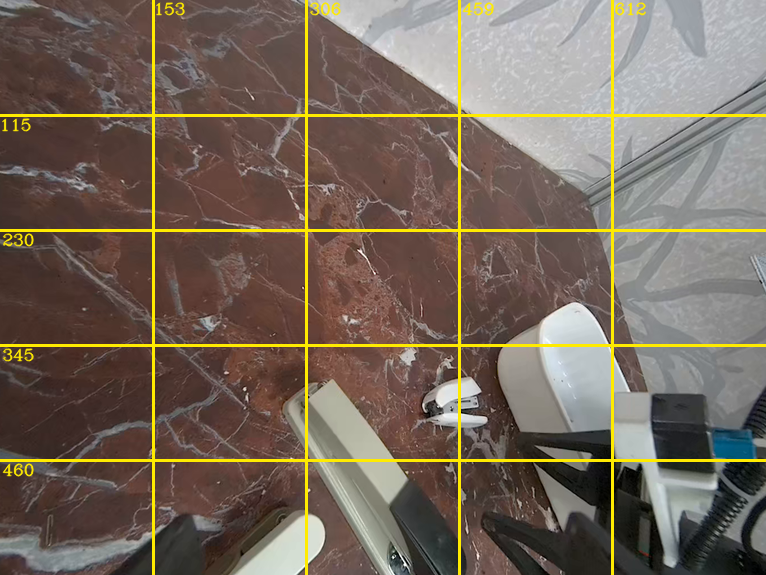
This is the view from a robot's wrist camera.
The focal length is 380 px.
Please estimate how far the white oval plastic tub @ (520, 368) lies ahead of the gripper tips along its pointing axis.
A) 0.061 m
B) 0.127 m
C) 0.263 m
C)
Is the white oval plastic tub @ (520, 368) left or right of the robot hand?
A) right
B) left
A)
